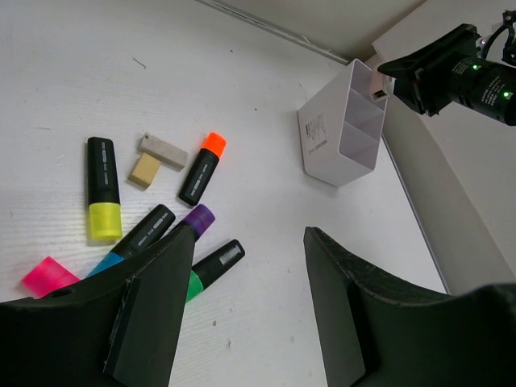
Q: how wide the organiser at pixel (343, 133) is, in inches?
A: 5.6 inches
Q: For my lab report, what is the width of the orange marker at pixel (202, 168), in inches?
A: 1.0 inches
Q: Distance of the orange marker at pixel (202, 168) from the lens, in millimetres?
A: 375 millimetres
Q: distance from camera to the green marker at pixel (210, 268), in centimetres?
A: 33.4 centimetres
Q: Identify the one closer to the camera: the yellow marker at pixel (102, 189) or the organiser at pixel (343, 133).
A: the yellow marker
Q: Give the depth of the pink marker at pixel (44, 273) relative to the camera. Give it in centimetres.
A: 24.0 centimetres
